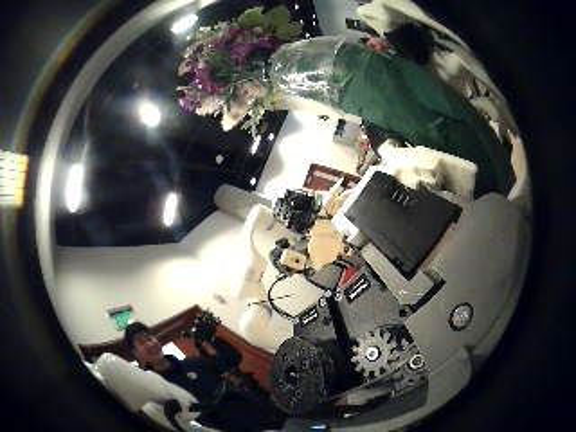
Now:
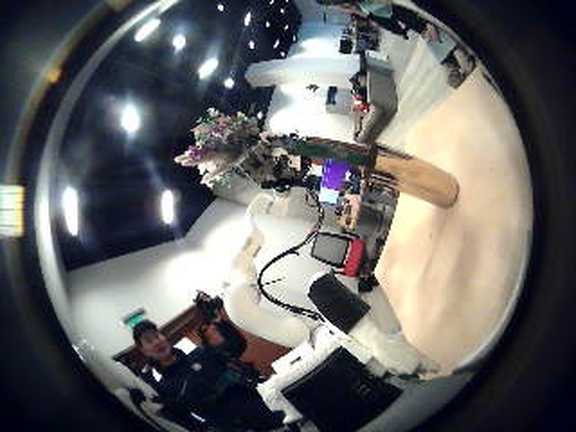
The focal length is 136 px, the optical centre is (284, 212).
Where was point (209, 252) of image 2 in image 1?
[204, 262]
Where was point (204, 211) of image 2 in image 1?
[203, 220]
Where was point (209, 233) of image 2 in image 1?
[206, 242]
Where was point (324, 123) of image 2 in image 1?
[330, 151]
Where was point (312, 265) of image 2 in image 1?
[305, 287]
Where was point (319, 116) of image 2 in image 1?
[325, 143]
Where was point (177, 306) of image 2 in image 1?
[166, 311]
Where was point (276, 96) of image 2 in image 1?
[288, 119]
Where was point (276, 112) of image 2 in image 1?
[286, 136]
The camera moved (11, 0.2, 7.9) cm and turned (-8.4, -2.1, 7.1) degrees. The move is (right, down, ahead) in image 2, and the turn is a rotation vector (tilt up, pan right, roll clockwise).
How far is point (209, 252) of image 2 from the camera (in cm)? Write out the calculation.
In image 1: (204, 262)
Lens distortion: too large to triangulate
Estimated depth ≈ 226.6 cm
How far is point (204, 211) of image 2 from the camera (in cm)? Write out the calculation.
In image 1: (203, 220)
Lens distortion: too large to triangulate
Estimated depth ≈ 311.0 cm
